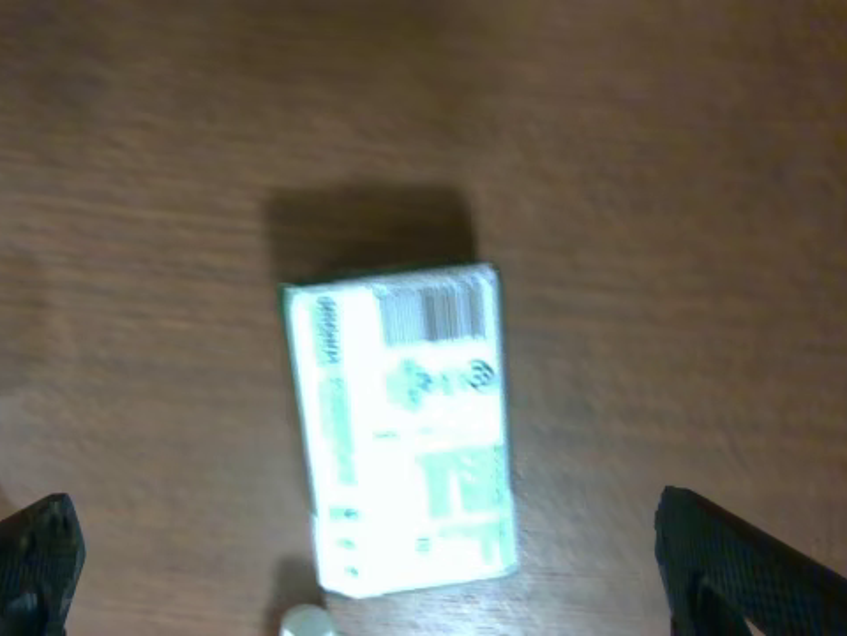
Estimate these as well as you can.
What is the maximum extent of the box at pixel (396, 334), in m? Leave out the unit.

0.085

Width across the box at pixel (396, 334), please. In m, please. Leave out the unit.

0.052

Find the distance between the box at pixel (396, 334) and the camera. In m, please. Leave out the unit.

0.143

